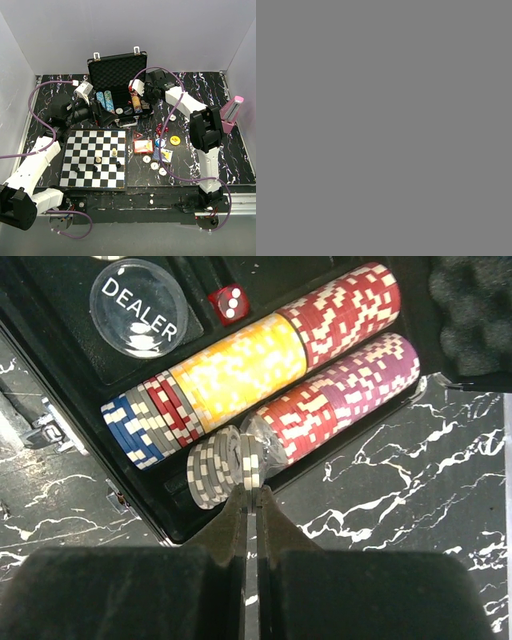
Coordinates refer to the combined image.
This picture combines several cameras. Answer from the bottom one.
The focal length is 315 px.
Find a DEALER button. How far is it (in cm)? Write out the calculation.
Location: (138, 298)
Edge pixels: (96, 329), (180, 287)
Apparent size = sqrt((180 - 96)^2 + (329 - 287)^2) = 94 px
True size ≈ 5.0 cm
Depth = focal length * true size / apparent size = 315 * 5.0 / 94 = 16.8 cm
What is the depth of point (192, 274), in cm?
16.8
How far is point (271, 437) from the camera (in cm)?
17.8
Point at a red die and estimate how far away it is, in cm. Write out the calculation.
Location: (228, 301)
Edge pixels: (215, 312), (246, 295)
Apparent size = sqrt((246 - 215)^2 + (312 - 295)^2) = 35 px
True size ≈ 2.0 cm
Depth = focal length * true size / apparent size = 315 * 2.0 / 35 = 18.0 cm
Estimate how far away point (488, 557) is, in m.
0.354
